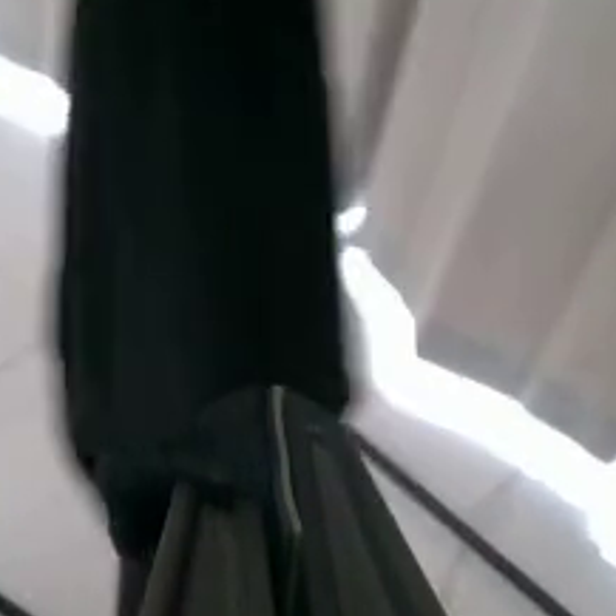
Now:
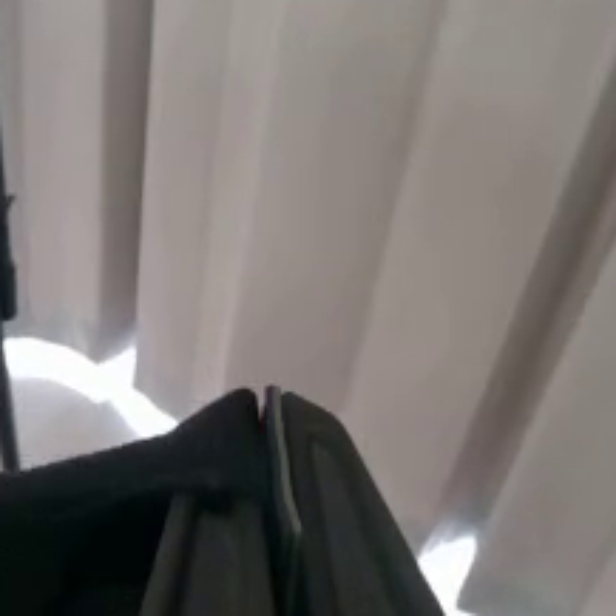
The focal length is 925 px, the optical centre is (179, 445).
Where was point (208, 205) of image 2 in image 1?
[482, 53]
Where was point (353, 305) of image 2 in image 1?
[615, 176]
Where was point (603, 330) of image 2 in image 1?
out of view
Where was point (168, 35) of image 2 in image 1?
out of view
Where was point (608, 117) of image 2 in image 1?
out of view
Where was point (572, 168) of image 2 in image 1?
out of view
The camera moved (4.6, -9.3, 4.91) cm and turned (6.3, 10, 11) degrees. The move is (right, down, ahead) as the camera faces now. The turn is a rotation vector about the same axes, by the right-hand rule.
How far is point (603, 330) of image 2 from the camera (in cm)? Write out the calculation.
Same point in image 1: out of view, so can't triangulate
Estimated depth ≈ 95.0 cm
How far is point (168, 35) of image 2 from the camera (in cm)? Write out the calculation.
Same point in image 1: out of view, so can't triangulate
Estimated depth ≈ 105.8 cm
